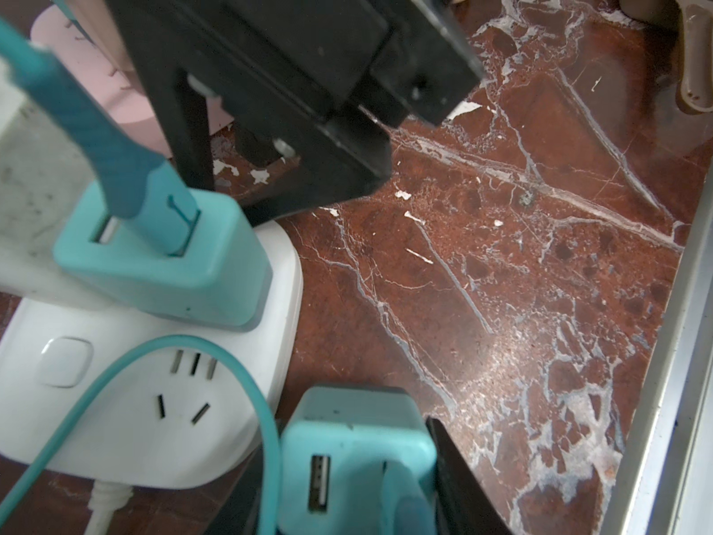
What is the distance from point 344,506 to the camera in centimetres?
7.3

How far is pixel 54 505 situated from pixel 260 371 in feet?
0.319

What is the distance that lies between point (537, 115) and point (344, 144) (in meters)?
0.188

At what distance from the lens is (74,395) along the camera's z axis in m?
0.104

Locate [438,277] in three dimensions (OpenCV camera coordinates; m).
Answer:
(0.043, 0.005, 0.157)

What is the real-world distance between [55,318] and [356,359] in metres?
0.117

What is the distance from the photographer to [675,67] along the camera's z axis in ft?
0.718

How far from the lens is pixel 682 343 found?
151 mm

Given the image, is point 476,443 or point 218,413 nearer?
point 218,413

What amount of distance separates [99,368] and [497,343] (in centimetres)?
16.5

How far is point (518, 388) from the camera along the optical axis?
141mm

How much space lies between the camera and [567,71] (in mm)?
212

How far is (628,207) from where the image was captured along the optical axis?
0.582 feet

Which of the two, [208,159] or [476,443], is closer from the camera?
[208,159]

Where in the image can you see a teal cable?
(211, 352)

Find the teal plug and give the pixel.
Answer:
(350, 417)

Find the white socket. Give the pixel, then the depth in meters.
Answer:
(128,430), 0.101 meters

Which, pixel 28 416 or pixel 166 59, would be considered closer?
pixel 166 59

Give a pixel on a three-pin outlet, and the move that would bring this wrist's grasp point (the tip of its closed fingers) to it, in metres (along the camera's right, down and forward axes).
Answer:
(183, 398), offset (-0.060, -0.008, 0.011)

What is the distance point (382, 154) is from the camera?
81 millimetres

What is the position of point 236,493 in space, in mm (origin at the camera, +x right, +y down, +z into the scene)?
(-26, 46, 66)
